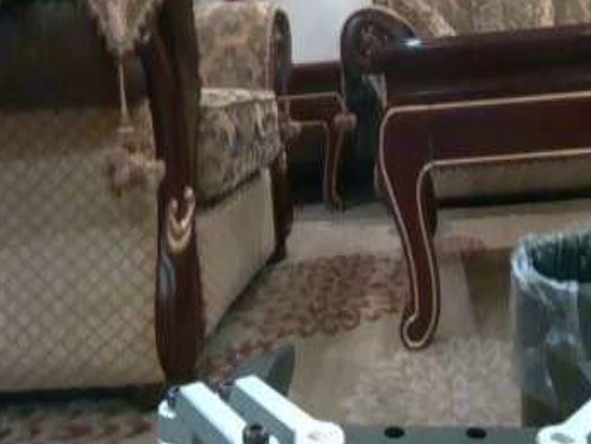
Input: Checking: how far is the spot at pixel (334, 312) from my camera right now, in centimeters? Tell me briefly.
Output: 145.6 cm or so.
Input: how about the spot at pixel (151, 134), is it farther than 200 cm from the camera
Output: No.
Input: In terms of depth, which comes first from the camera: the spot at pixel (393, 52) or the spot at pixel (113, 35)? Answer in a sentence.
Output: The spot at pixel (113, 35) is closer.
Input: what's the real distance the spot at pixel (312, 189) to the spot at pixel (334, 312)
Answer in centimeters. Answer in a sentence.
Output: It's about 112.0 cm.
